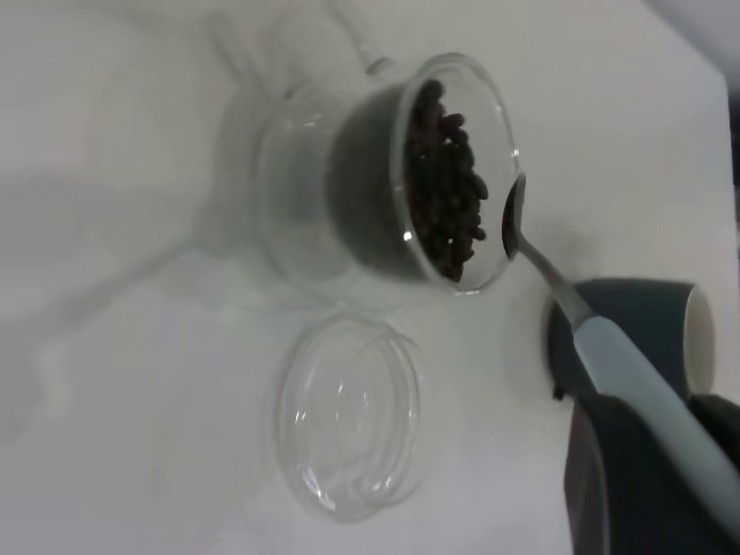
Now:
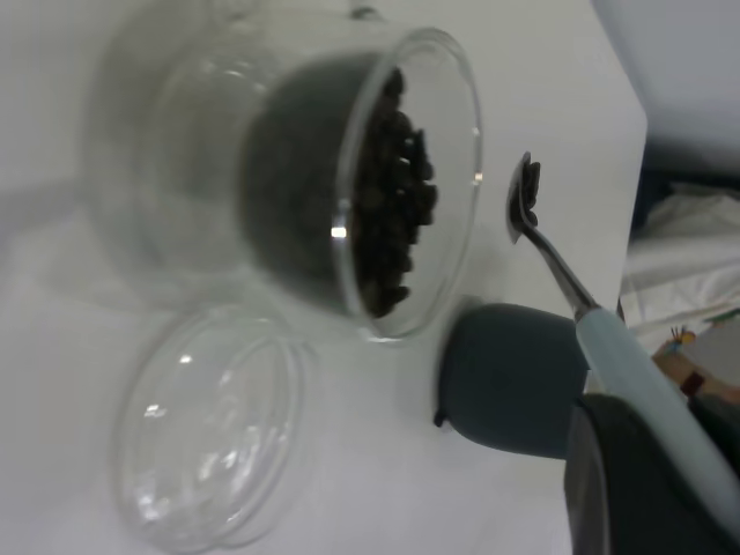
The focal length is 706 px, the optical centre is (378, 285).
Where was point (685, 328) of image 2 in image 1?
out of view
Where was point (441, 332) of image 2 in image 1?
[540, 312]
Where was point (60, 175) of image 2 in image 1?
[199, 231]
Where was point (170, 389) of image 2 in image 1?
[309, 385]
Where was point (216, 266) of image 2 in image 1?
[326, 282]
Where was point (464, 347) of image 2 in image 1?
[564, 322]
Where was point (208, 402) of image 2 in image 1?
[341, 394]
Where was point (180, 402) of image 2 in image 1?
[319, 396]
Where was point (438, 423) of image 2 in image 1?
[559, 397]
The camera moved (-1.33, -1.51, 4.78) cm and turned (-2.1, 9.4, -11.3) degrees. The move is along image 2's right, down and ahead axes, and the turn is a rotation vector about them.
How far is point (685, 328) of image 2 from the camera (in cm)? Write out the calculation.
Same point in image 1: out of view, so can't triangulate
Estimated depth ≈ 129.9 cm
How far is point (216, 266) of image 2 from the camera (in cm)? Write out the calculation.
Same point in image 1: (326, 282)
Lens distortion: small
Without the rotation = (326, 282) rotated by (2.1, -9.4, 11.3) degrees = (212, 234)
Parallax in y = 234 - 266 = -32 px
Pixels from centre = 234 - 285 = -51 px
Depth = (focal length · move down - pixels from centre · move ahead) / parallax = (706 · (-1.51) - (-51) · 4.78) / (-32) = (-1066.06 - (-243.78)) / (-32) = -822.28 / (-32) = 25.7 cm
